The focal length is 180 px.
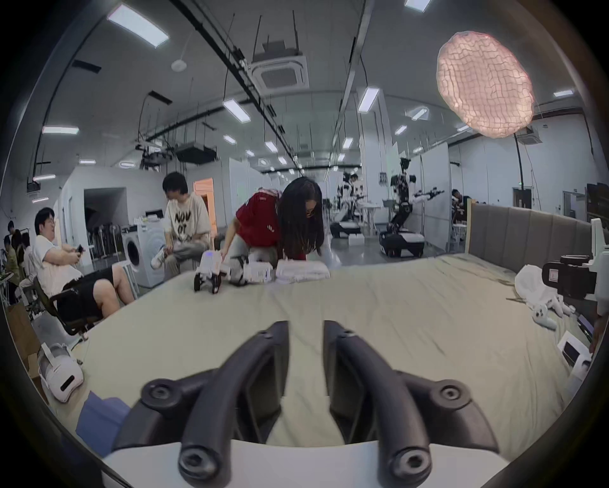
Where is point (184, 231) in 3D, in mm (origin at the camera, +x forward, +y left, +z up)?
(1395, 1092, 121)

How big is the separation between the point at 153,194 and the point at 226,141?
3647 millimetres

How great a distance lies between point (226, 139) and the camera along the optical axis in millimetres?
6112

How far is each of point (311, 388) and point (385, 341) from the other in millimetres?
225

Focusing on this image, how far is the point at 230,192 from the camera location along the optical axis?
6208 mm

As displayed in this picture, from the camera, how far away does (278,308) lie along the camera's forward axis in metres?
0.591

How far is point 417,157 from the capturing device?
9.405 ft

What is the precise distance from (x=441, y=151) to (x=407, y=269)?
8.391 ft

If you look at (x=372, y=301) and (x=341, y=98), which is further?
(x=341, y=98)

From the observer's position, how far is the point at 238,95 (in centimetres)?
355.6

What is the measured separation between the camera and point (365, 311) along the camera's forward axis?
1.772 ft

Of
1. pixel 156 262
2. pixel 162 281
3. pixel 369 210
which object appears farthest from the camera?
pixel 369 210

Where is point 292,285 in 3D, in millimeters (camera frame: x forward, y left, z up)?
(780, 55, -182)

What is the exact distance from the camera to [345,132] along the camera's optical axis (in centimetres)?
597.5

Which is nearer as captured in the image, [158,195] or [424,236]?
[424,236]

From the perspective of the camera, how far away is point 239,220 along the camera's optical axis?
46.00 inches

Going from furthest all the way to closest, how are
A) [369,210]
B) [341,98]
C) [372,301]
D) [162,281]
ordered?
[341,98], [369,210], [162,281], [372,301]

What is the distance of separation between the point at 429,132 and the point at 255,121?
7.181 metres

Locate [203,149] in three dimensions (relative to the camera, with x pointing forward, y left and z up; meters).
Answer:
(5.272, 3.682, 3.445)

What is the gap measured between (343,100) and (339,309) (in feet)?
19.825

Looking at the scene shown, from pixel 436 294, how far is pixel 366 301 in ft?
0.961

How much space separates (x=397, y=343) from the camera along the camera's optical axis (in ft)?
1.234

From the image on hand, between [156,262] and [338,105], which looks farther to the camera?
[338,105]
